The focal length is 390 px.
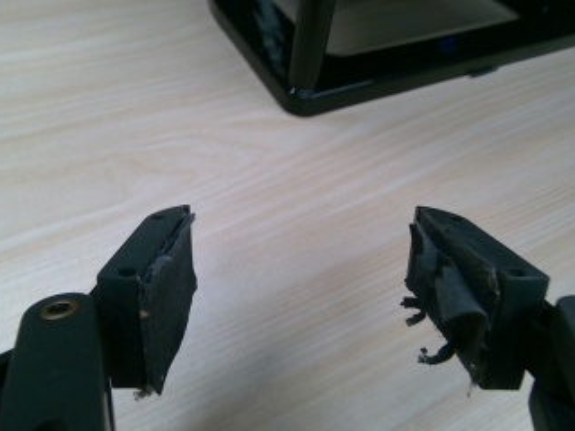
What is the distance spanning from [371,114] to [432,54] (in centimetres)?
6.5

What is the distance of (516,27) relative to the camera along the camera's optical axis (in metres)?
0.273

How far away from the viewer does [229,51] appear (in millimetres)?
244

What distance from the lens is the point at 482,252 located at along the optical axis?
7.9cm

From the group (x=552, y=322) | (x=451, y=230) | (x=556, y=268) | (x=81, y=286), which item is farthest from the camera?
(x=556, y=268)

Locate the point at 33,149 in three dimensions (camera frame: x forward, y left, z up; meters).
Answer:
(0.179, 0.121, 0.031)

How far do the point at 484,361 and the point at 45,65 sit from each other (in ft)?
0.832

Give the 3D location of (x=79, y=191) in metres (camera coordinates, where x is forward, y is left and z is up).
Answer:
(0.168, 0.092, 0.011)

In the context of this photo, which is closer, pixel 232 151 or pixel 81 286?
pixel 81 286

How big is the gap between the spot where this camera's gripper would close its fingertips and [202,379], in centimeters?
5.9

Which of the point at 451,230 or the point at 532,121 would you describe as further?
the point at 532,121

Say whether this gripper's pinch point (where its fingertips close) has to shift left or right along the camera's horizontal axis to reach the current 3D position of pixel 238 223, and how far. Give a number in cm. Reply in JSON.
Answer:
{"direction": "left", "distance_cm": 2.6}

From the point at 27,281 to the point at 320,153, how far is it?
5.47 inches

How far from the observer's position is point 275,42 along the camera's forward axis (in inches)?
9.12

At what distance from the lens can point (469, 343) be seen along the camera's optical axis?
0.078 metres

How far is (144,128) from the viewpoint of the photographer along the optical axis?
195mm

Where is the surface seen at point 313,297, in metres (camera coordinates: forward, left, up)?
(0.151, -0.010, -0.031)

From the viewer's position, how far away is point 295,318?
14.5 cm

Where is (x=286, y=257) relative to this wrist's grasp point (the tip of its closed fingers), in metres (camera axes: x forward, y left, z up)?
(0.046, 0.005, -0.010)

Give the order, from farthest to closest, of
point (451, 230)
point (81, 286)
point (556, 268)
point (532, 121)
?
point (532, 121)
point (556, 268)
point (81, 286)
point (451, 230)

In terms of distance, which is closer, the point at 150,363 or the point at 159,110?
the point at 150,363

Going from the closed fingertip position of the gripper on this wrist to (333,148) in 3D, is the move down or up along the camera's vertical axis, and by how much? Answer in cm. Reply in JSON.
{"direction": "up", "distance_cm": 4.2}

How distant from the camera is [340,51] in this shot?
25.5cm

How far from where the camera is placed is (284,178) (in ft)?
0.608

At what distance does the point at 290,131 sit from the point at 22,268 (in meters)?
0.136

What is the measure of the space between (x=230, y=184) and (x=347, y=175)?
57mm

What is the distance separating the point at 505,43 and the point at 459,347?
9.91 inches
